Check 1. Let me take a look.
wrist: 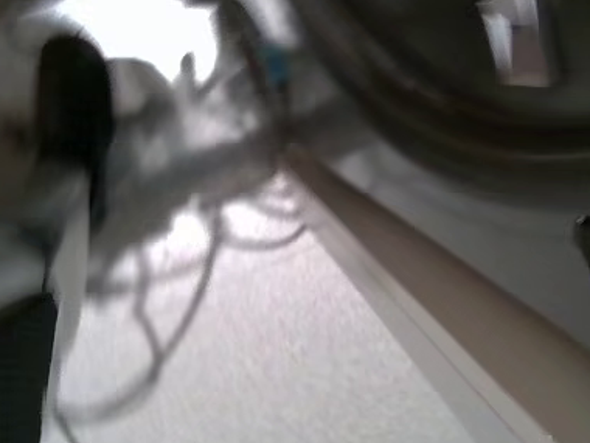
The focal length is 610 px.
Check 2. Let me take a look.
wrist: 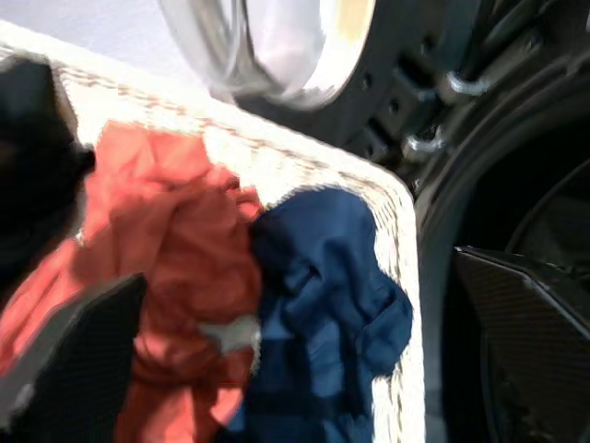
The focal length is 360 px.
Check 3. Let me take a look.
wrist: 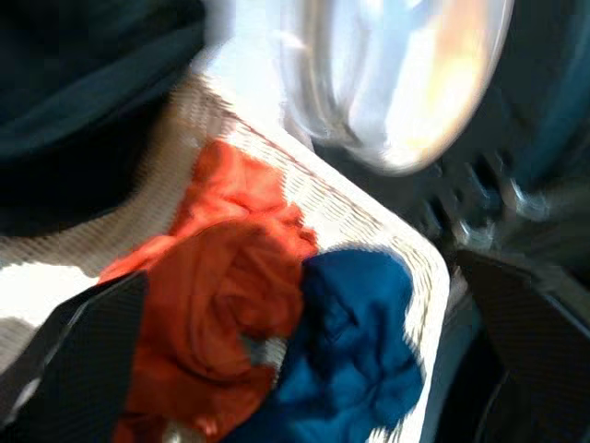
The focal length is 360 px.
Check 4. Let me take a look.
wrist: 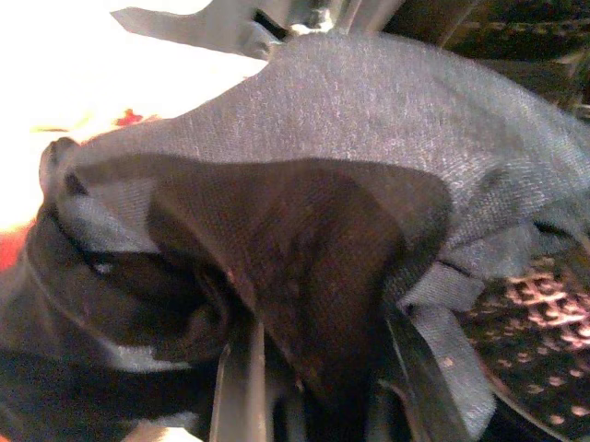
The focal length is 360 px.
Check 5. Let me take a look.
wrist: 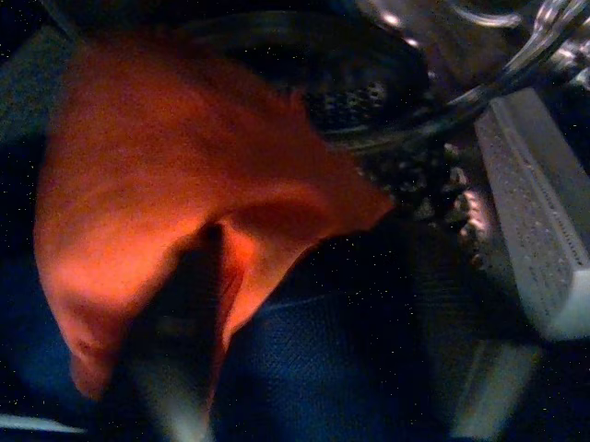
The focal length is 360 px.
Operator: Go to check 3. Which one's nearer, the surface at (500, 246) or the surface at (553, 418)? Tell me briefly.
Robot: That's the surface at (553, 418).
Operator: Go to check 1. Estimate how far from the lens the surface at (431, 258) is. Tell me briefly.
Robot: Maybe 25.8cm.
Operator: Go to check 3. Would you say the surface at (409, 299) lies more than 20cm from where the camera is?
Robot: yes
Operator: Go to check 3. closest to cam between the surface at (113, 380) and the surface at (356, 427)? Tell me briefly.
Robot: That's the surface at (113, 380).
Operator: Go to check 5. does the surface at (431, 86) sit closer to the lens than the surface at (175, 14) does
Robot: no
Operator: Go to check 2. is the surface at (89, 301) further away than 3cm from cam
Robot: yes
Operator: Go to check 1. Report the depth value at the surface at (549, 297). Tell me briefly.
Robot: It's roughly 17.8cm from the lens.
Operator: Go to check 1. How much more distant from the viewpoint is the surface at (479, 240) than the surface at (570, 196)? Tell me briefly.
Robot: The surface at (479, 240) is farther by 6.2cm.
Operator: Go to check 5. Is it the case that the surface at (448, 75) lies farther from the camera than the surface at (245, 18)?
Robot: yes
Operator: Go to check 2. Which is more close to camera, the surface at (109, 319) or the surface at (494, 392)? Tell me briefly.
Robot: Closer: the surface at (109, 319)
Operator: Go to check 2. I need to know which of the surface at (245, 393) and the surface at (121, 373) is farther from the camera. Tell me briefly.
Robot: Farther: the surface at (245, 393)
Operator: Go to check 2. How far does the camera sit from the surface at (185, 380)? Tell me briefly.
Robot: Somewhere near 26.0cm.
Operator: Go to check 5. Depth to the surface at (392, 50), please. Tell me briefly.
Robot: Approximately 38.9cm.
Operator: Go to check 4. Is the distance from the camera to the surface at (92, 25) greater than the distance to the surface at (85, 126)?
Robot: no
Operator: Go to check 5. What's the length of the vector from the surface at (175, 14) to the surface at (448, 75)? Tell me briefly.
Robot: 31.1cm or so.
